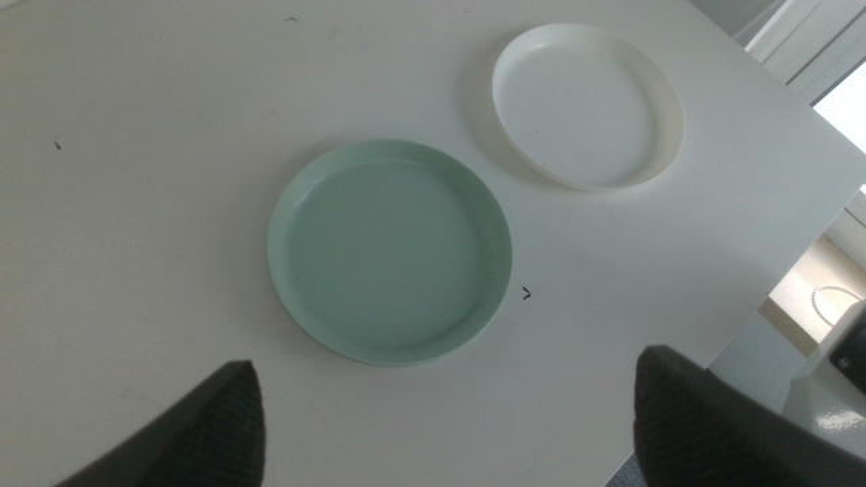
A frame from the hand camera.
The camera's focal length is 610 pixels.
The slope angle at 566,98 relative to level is 2°.
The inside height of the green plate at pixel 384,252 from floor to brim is 0.017 metres.
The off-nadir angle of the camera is 30°.
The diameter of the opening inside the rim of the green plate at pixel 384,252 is 0.186 metres.
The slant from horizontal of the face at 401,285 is 0°.
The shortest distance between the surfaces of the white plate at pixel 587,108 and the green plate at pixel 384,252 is 0.070 metres.
